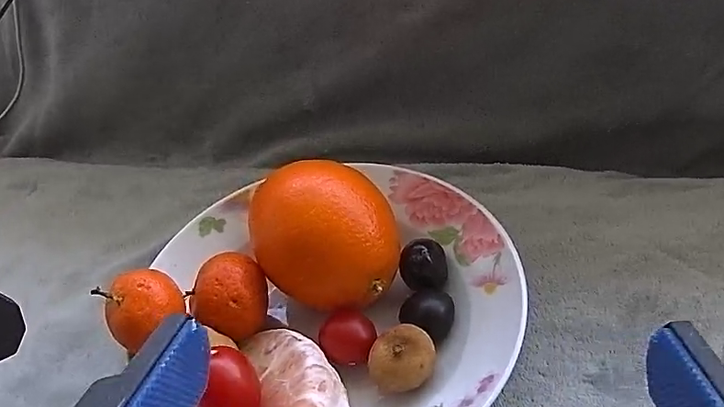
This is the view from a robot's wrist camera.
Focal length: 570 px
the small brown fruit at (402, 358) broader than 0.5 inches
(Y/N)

Y

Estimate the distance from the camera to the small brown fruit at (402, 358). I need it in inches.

8.4 inches

